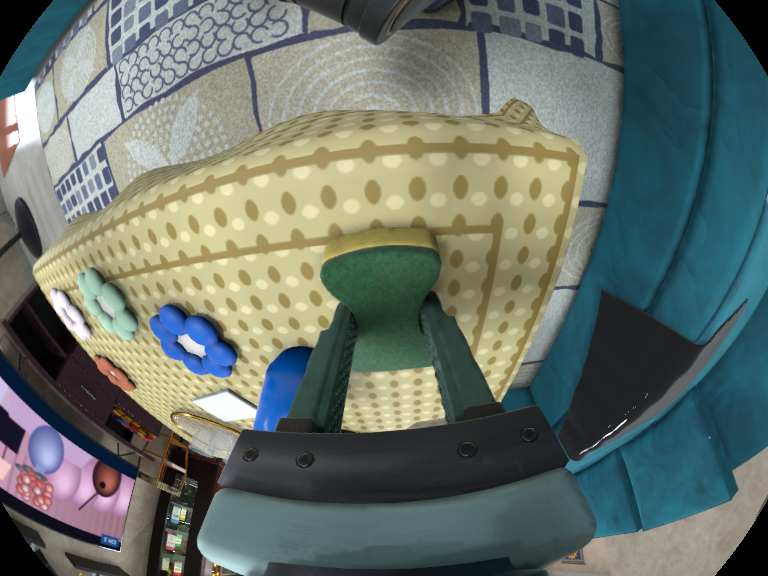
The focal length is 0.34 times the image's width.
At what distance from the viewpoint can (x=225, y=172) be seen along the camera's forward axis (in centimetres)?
13.0

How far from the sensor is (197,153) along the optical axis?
1.521 ft

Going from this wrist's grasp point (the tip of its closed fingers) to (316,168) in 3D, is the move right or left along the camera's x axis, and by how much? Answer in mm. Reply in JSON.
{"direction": "left", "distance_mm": 39}

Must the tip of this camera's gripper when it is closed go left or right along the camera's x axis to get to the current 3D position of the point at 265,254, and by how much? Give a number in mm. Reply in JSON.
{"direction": "left", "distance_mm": 82}

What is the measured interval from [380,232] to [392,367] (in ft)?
0.312

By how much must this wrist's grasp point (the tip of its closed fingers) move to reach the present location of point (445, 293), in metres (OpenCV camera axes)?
(0.042, -0.008, 0.020)

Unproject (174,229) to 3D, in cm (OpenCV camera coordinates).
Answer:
(-15.3, -4.3, 14.7)

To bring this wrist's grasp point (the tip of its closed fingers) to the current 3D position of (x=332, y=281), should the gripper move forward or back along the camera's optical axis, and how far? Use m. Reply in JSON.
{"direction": "back", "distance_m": 0.036}

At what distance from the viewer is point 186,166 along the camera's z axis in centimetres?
19.4

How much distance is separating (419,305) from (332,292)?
1.84 inches

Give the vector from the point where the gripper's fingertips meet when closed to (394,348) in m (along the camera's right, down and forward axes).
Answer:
(0.004, 0.027, 0.000)

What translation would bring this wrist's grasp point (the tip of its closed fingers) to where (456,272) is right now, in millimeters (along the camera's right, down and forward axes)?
(47, -23, 9)

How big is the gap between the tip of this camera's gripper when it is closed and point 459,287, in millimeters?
56

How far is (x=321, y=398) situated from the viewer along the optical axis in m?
0.085

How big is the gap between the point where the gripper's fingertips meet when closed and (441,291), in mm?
44

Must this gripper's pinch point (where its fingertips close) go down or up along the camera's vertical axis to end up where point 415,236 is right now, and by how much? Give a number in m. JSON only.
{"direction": "up", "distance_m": 0.039}

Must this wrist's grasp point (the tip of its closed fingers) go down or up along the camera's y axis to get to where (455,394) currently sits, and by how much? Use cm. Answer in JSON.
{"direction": "down", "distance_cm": 2.3}

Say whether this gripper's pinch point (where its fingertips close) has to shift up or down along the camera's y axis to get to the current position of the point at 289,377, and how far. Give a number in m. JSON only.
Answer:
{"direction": "down", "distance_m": 0.058}

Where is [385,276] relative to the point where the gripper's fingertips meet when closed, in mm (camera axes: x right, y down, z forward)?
(-2, -18, -35)

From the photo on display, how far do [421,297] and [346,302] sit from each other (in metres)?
0.040
